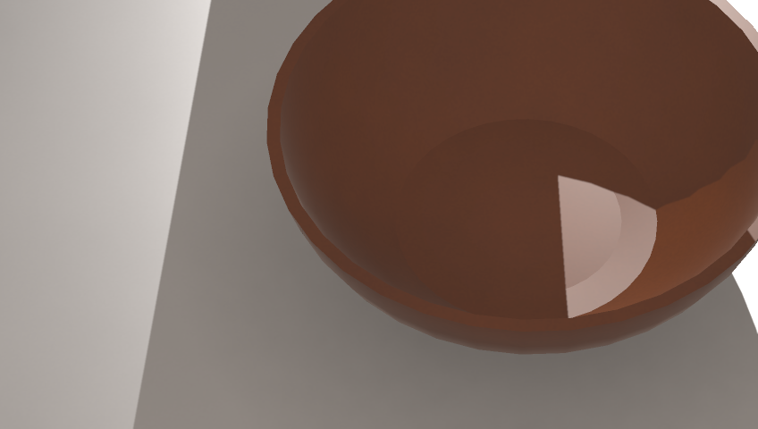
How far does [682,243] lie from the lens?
16.20 inches

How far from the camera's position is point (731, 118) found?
0.416m

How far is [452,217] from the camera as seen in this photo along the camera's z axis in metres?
0.426

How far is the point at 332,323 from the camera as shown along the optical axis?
1.357 ft

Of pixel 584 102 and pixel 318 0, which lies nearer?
pixel 584 102

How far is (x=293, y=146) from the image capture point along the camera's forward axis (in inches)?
15.95

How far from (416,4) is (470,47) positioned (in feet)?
0.062

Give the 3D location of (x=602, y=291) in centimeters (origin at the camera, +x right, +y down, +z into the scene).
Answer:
(5.2, 1.8, 41.0)

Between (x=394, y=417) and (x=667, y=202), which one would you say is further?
(x=667, y=202)

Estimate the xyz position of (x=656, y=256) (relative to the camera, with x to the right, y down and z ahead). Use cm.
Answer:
(6.5, 1.0, 41.4)

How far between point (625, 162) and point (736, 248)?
6.8 cm

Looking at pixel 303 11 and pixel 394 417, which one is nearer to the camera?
pixel 394 417

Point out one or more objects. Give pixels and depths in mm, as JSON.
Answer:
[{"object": "bowl", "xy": [523, 161], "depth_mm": 436}]

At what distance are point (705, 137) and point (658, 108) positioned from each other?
0.016 metres

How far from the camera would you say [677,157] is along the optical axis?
16.79 inches

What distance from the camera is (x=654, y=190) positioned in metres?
0.427

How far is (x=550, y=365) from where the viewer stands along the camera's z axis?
403 millimetres
